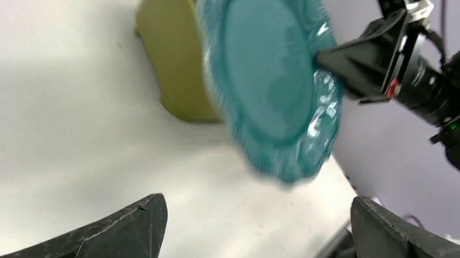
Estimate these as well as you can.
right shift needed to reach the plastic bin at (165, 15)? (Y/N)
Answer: N
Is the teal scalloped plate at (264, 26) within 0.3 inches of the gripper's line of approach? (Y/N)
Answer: N
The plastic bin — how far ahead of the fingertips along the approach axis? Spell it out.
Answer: fifteen inches
